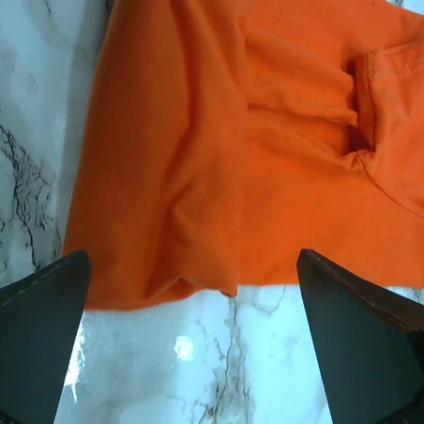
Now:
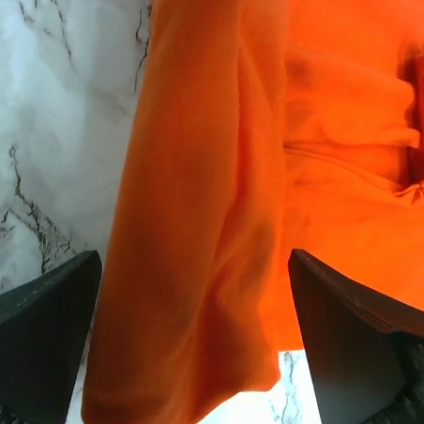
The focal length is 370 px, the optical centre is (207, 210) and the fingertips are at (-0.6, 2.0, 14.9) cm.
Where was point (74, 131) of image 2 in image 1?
[50, 77]
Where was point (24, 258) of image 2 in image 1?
out of view
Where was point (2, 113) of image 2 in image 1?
out of view
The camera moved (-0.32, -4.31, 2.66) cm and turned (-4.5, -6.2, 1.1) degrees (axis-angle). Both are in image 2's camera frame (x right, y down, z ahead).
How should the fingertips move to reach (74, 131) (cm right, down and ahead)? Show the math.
Same point in image 1: (50, 77)
Lens distortion: small
Without the rotation = (50, 77) rotated by (4.5, 6.2, -1.1) degrees = (89, 52)
Parallax in y = 52 - 131 = -79 px
Pixels from centre = 52 - 210 = -158 px
Depth = (focal length * move down - pixels from centre * move ahead) / parallax = (370 * (-4.31) - (-158) * 2.66) / (-79) = (-1594.7 - (-420.28)) / (-79) = -1174.42 / (-79) = 14.9 cm
Right of the camera = (x - centre x) * depth / focal length = (74 - 207) * 14.9 / 370 = -5.4 cm
Down from the camera = (y - centre y) * depth / focal length = (131 - 210) * 14.9 / 370 = -3.2 cm
Offset = (right, down, depth) - fingertips = (-5.4, -3.2, 14.9) - (-0.6, 2.0, 14.9) = (-4.8, -5.2, 0.0) cm
Is that point where the fingertips would close? no
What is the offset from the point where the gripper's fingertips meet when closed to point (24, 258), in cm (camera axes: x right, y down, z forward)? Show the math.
Same point in image 1: out of view, so can't triangulate
Depth: about 14.3 cm
Right of the camera = (x - centre x) * depth / focal length = (24 - 207) * 14.3 / 370 = -7.1 cm
Down from the camera = (y - centre y) * depth / focal length = (258 - 210) * 14.3 / 370 = 1.9 cm
Offset = (right, down, depth) - fingertips = (-7.1, 1.9, 14.3) - (-0.6, 2.0, 14.9) = (-6.5, -0.1, -0.6) cm
Is that point where the fingertips would close? no
